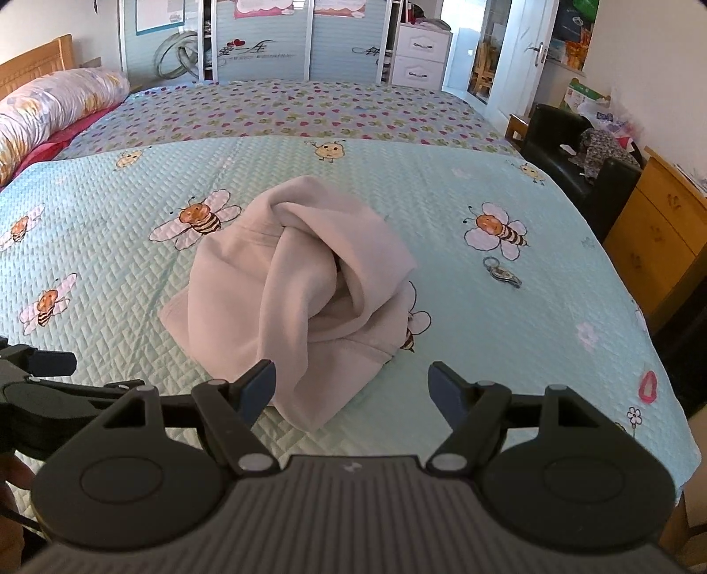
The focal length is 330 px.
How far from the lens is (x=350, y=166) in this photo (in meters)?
0.710

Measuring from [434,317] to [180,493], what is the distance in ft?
1.357

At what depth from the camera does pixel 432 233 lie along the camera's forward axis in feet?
1.841

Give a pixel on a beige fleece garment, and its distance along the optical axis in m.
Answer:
(292, 287), 0.258 m

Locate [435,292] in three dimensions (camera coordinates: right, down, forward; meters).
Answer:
(0.113, 0.006, 0.466)

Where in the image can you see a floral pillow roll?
(49, 111)

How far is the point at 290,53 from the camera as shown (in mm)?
1817

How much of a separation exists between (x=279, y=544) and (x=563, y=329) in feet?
1.708

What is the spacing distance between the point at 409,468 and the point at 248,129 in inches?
38.98

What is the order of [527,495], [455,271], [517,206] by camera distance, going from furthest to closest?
[517,206]
[455,271]
[527,495]

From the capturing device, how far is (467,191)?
683 millimetres

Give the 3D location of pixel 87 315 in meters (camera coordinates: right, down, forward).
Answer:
(-0.400, 0.040, 0.368)

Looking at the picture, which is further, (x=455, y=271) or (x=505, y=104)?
(x=505, y=104)

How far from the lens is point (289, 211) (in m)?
0.330

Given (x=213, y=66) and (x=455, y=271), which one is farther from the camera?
(x=213, y=66)

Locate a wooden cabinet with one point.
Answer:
(654,247)

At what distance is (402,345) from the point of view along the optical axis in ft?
1.308

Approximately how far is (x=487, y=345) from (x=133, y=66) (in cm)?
280.7

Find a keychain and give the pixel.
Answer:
(502, 273)

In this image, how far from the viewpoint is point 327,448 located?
0.302 metres

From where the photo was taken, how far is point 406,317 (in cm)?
37.5
